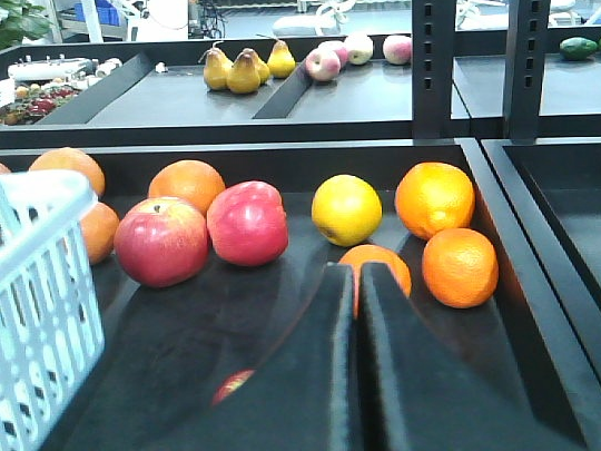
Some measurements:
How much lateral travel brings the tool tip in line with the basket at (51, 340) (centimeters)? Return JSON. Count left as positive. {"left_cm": 19.8}
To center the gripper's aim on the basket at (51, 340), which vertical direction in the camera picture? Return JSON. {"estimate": "down"}
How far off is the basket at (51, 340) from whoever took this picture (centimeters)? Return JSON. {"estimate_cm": 37.6}
